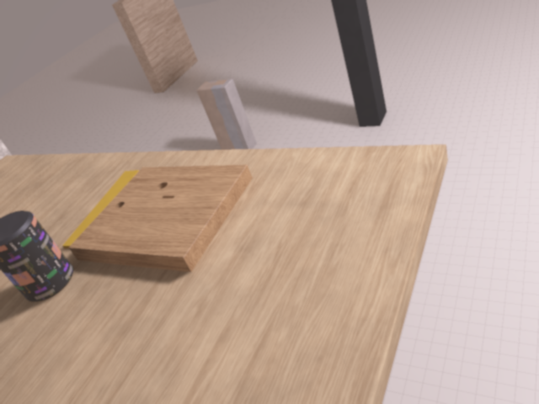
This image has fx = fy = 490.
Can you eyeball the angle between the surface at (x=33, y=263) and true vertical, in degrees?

0°

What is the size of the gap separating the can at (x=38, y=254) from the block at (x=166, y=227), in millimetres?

12 mm

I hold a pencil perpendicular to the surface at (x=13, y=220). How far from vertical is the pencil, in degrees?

0°

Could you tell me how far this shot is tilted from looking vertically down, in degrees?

55°

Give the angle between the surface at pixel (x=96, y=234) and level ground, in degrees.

0°

